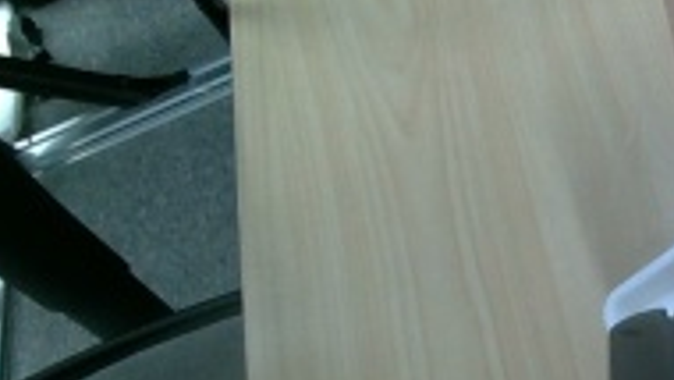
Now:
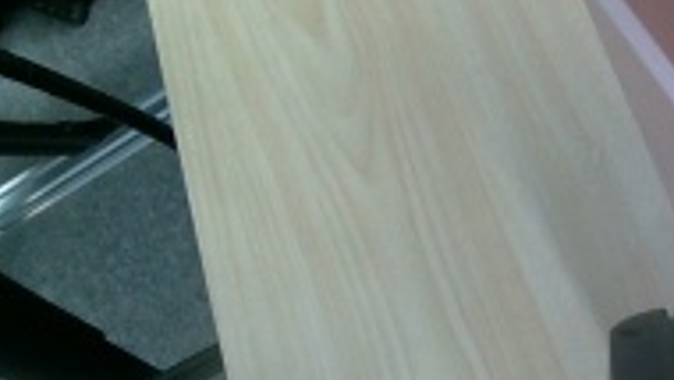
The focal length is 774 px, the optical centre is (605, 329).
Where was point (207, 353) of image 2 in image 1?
[228, 297]
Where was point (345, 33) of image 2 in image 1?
out of view
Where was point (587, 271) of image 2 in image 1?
[609, 246]
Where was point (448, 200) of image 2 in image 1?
[485, 164]
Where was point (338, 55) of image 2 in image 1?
[400, 17]
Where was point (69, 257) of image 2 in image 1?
[103, 205]
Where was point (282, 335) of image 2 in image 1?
[305, 272]
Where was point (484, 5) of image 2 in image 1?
out of view
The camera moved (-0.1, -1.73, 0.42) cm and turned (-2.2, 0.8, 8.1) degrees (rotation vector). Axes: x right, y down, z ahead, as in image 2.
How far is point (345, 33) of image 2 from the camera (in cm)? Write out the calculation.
In image 1: out of view, so can't triangulate
Depth ≈ 30.2 cm
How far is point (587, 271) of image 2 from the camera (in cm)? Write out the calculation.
In image 1: (609, 246)
Lens distortion: small
Corrected for the turn = (609, 246) rotated by (2.2, -0.8, -8.1) degrees = (584, 217)
Parallax in y = 217 - 271 = -54 px
Pixels from centre = 217 - 329 = -112 px
Depth = (focal length * move down - pixels from centre * move ahead) / parallax = (774 * (-1.73) - (-112) * 0.42) / (-54) = (-1339.02 - (-47.04)) / (-54) = -1291.98 / (-54) = 23.9 cm
